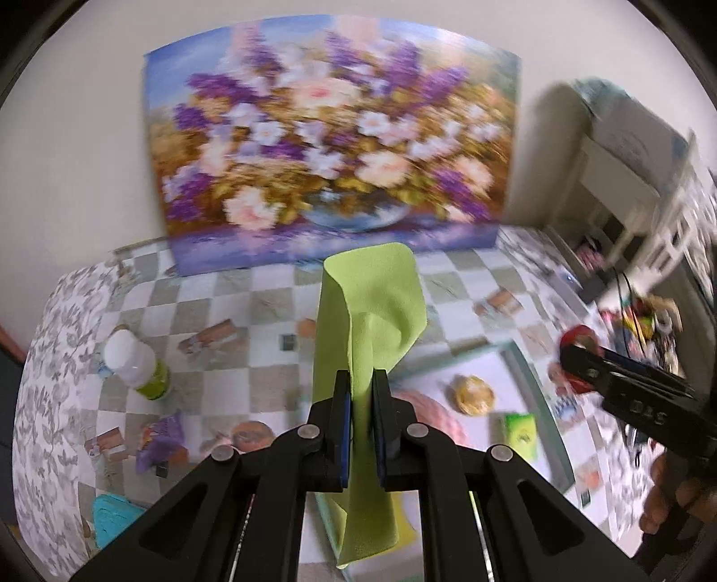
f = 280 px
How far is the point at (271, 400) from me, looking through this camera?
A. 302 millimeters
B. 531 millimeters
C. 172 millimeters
A. 302 millimeters

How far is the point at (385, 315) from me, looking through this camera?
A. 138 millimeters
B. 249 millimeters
A. 138 millimeters

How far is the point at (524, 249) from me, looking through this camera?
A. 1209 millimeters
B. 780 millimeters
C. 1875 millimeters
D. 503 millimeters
D. 503 millimeters

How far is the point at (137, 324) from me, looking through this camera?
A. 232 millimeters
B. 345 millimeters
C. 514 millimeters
B. 345 millimeters

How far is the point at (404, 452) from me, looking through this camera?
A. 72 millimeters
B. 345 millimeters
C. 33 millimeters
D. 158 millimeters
A. 72 millimeters

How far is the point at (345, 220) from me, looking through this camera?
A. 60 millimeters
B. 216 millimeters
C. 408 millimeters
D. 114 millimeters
C. 408 millimeters

